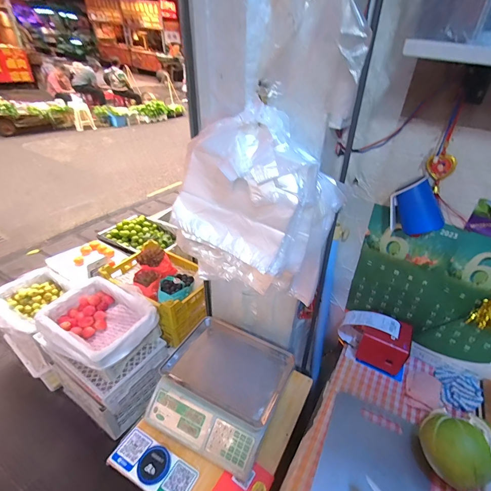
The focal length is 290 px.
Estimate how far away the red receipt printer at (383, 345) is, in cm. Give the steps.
Endpoints: (356, 348), (411, 348)
Real span ≈ 15.8 cm
Span in the image = 411 − 356 = 55 px
Depth = focal length × real span / span in the image = 290 × 15.8 / 55 = 83.3 cm
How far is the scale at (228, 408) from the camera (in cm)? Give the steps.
Endpoints: (247, 332), (191, 450)
Real span ≈ 38.2 cm
Span in the image = √((247 − 191)² + (450 − 332)²) = 131 px
Depth = focal length × real span / span in the image = 290 × 38.2 / 131 = 84.6 cm
